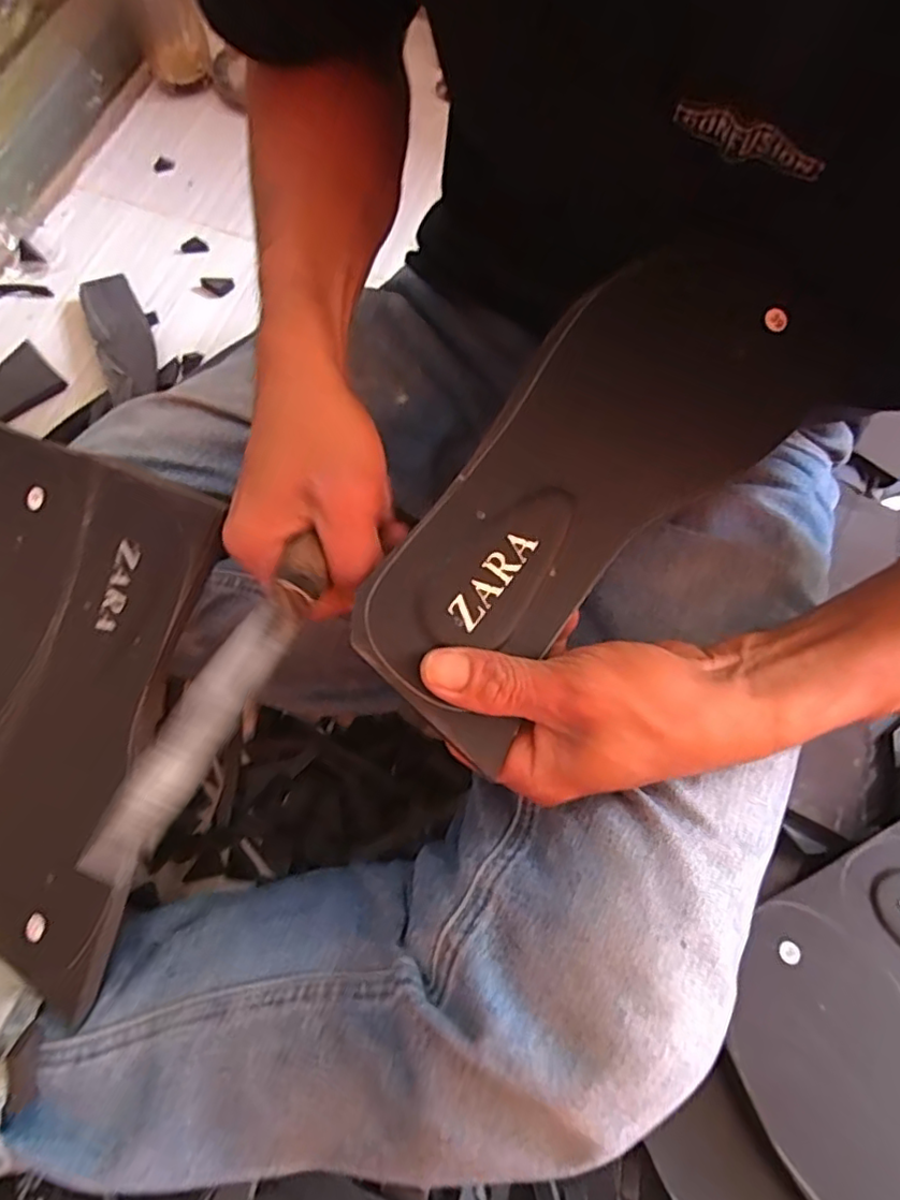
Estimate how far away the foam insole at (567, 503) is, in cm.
27.0
